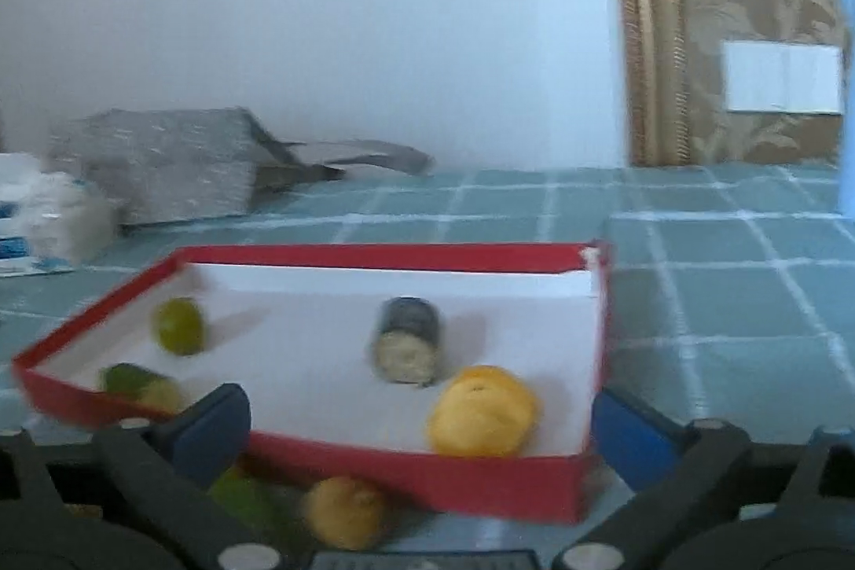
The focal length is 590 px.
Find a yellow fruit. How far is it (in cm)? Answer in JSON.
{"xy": [482, 409], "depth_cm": 23.5}
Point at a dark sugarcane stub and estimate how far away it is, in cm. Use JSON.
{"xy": [409, 340], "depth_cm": 28.9}
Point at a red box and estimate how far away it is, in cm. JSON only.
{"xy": [501, 476], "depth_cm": 19.3}
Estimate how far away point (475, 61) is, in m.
0.804
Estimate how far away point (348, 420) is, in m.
0.274
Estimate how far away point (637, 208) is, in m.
0.516
